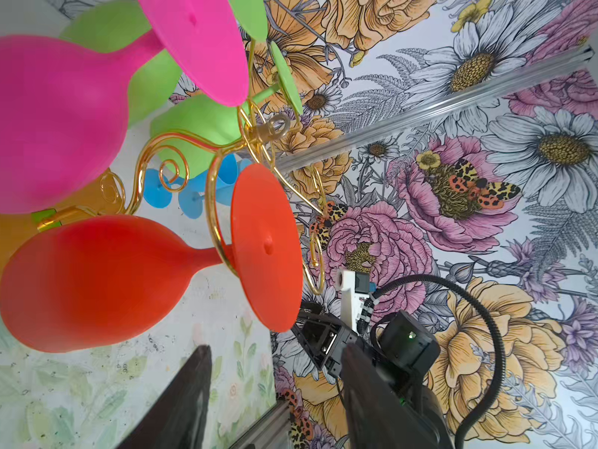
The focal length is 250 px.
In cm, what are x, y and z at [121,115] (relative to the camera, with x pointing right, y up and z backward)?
(-10.2, 5.9, -13.5)

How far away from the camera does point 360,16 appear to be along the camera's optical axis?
50.3 cm

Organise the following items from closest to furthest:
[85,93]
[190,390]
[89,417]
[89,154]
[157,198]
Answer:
[190,390]
[85,93]
[89,154]
[89,417]
[157,198]

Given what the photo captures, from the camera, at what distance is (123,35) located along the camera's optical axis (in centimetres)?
16.8

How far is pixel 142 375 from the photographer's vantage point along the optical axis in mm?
382

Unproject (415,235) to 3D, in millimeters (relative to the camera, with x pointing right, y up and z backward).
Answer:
(332, -28, -761)

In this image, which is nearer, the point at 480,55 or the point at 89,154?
the point at 89,154

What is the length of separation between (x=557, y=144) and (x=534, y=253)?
0.27 m

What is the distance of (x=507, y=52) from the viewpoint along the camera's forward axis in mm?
661

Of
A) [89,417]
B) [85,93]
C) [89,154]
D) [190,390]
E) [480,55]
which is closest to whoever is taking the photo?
[190,390]

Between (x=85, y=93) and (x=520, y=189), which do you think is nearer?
(x=85, y=93)

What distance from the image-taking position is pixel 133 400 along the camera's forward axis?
36.5cm

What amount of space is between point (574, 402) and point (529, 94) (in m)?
0.69

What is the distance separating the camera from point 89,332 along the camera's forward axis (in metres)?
0.13

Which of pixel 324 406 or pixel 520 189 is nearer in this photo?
pixel 520 189

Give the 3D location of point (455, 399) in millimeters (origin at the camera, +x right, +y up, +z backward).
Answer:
(376, -397, -664)

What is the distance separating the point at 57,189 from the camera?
5.51 inches

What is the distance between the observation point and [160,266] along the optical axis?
13.5cm

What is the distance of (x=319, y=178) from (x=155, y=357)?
65.9 cm

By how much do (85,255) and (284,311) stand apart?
111 millimetres

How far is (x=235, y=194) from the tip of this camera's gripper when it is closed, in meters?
0.06

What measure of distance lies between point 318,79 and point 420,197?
16.93 inches

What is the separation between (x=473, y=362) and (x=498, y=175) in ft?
1.48

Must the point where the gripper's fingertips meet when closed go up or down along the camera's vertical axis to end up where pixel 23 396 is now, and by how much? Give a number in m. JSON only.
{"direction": "down", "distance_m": 0.128}

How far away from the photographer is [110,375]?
0.34 metres

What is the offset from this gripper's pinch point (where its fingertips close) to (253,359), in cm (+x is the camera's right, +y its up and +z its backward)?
(-11.4, -28.5, -57.5)

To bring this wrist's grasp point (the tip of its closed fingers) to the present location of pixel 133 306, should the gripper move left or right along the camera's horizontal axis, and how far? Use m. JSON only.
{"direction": "left", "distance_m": 0.083}
